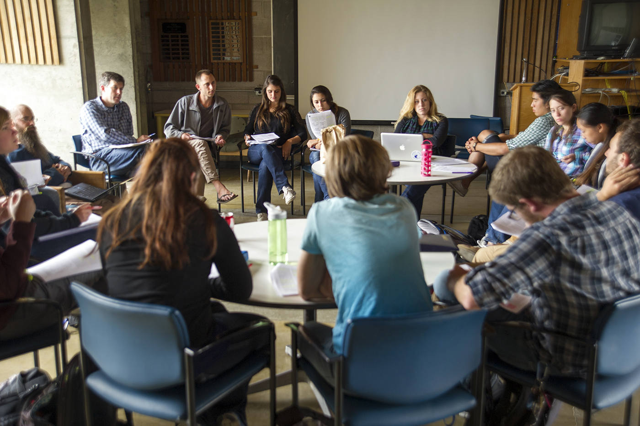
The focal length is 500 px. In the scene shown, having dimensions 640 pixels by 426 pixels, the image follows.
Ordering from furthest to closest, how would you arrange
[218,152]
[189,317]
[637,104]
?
1. [637,104]
2. [218,152]
3. [189,317]

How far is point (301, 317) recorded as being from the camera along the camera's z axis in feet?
9.55

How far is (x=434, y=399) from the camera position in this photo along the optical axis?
1411 millimetres

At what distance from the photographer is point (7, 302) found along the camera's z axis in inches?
62.9

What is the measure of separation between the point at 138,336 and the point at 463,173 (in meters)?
2.92

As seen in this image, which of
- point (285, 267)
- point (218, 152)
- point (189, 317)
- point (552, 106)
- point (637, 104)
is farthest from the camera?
point (637, 104)

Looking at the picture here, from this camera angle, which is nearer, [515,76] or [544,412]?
[544,412]

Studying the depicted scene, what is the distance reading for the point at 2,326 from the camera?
1.66 meters

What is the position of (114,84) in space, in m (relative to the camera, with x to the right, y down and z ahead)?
(-1.83, -1.15, 4.45)

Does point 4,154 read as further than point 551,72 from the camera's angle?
No

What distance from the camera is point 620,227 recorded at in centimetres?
141

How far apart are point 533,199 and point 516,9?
20.3 ft

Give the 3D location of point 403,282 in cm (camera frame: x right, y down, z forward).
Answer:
(24, 20, 141)

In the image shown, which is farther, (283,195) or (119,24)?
(119,24)

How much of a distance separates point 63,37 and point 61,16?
0.67 feet

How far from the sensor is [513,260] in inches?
53.3

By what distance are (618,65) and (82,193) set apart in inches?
236

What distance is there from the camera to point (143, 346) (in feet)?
4.40

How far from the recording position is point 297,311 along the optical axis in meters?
2.94

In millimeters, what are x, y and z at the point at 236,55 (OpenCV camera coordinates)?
(-1204, -2266, 7207)

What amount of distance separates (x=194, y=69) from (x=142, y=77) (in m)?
0.74

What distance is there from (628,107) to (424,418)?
565cm

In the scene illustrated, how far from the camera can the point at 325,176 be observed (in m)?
1.64
